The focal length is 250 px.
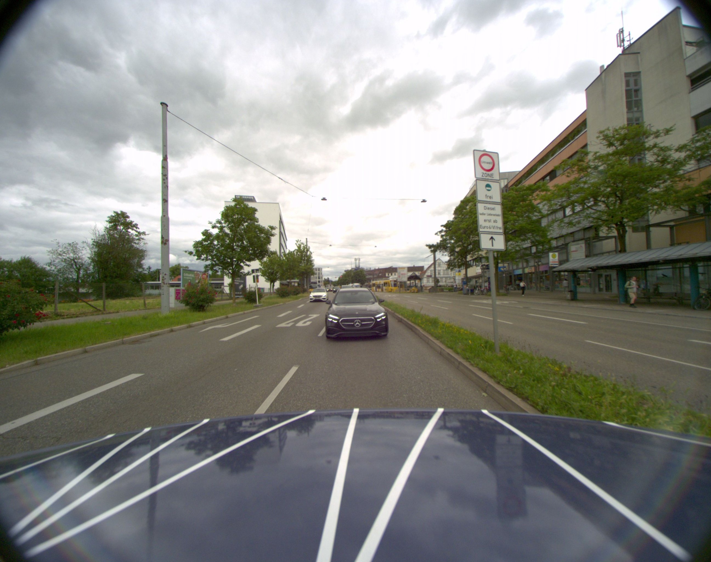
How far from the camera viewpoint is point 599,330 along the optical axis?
950 cm

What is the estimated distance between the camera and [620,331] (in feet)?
31.2

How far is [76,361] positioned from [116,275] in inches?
1686

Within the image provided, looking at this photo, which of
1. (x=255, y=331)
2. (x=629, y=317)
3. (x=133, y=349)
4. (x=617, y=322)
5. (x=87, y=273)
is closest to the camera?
(x=133, y=349)

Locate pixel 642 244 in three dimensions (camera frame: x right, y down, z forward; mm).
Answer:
(28181, -3903, 24658)

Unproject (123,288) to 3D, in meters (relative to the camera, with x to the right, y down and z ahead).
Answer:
(-36.52, 0.69, 38.97)

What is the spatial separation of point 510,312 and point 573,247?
18.6 meters

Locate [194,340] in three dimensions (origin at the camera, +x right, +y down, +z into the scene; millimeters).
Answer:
(-5569, 1947, 8552)

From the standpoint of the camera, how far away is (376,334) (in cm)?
780

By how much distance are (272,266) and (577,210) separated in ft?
145

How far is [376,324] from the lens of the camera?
7.80 m

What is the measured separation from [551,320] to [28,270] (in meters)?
52.4

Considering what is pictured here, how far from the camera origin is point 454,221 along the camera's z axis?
117 ft

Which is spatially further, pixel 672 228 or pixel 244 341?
pixel 672 228

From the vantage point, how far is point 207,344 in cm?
795

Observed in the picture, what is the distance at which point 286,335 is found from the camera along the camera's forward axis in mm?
9105

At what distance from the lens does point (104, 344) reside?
7473mm

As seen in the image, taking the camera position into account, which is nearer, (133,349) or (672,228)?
(133,349)

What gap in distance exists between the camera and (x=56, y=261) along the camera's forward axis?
3540 cm

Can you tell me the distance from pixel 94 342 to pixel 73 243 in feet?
142

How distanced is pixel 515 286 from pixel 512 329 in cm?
3805

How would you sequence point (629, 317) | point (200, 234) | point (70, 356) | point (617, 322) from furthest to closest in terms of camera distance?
point (200, 234) → point (629, 317) → point (617, 322) → point (70, 356)

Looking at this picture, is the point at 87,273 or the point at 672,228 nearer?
the point at 672,228
